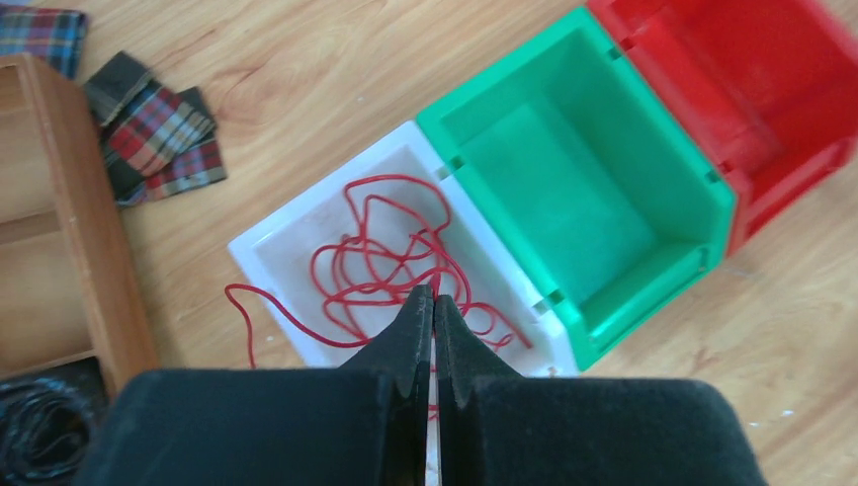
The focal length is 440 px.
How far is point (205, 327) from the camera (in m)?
0.299
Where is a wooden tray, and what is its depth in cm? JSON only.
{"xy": [73, 314], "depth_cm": 27.7}
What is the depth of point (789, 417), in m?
0.306
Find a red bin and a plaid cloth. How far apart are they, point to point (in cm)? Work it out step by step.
Red bin: at (746, 63), depth ≈ 30.9 cm
Plaid cloth: at (162, 127), depth ≈ 29.9 cm
Gap in the image plane ≈ 41.4 cm
Depth gap = 30.9 - 29.9 = 1.0 cm
Distance = √(gap in the image plane² + depth gap²) = √(41.4² + 1.0²) = 41.4 cm
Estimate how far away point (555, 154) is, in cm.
31.9
